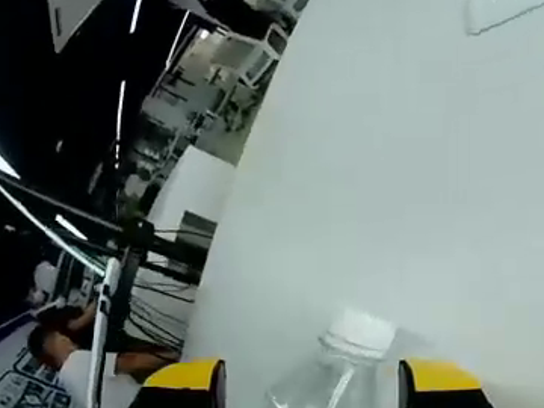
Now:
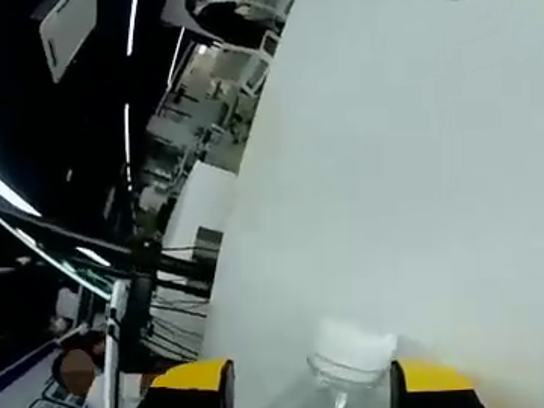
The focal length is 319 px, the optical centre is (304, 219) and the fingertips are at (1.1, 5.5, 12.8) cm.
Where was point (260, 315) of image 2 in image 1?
[255, 308]
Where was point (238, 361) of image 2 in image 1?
[228, 360]
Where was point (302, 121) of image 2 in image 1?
[310, 128]
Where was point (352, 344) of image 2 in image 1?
[359, 324]
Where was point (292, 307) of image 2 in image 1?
[288, 302]
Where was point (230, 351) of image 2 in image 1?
[220, 341]
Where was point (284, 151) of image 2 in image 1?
[289, 154]
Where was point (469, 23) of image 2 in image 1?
[486, 58]
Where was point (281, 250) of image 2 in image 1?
[281, 248]
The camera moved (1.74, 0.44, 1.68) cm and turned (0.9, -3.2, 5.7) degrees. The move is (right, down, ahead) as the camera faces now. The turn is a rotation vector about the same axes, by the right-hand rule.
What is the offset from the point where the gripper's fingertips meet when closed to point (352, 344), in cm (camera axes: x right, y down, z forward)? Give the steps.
Same point in image 1: (359, 324)
Lens distortion: small
With the camera's turn undone = (359, 324) rotated by (-0.9, 3.2, -5.7) degrees = (389, 324)
Shift in x = 389 - 352 = 37 px
Pixels from centre = 389 - 304 = 85 px
Depth = (focal length × move right - pixels from centre × move ahead) / shift = (319 × 1.74 - 85 × 1.68) / 37 = (555.06 - 142.8) / 37 = 412.26 / 37 = 11.1 cm
Right of the camera ≈ 1.8 cm
Down from the camera ≈ 4.6 cm
From the fingertips = (right, down, depth) - fingertips = (1.8, 4.6, 11.1) - (1.1, 5.5, 12.8) = (0.7, -0.9, -1.7) cm
If I closed now, would that point be between the fingertips? yes
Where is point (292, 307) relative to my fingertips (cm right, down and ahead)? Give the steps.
Same point in image 1: (288, 302)
Lens distortion: small
With the camera's turn undone = (288, 302) rotated by (-0.9, 3.2, -5.7) degrees = (314, 308)
Shift in x = 314 - 292 = 22 px
Pixels from centre = 314 - 304 = 10 px
Depth = (focal length × move right - pixels from centre × move ahead) / shift = (319 × 1.74 - 10 × 1.68) / 22 = (555.06 - 16.8) / 22 = 538.26 / 22 = 24.5 cm
Right of the camera ≈ -1.0 cm
Down from the camera ≈ 6.9 cm
From the fingertips = (right, down, depth) - fingertips = (-1.0, 6.9, 24.5) - (1.1, 5.5, 12.8) = (-2.1, 1.4, 11.7) cm
If I closed now, would that point be between the fingertips? no
